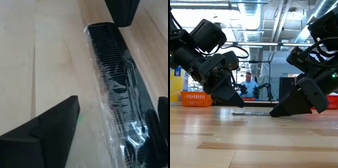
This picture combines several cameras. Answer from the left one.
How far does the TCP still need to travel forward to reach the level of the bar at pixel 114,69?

35 mm more.

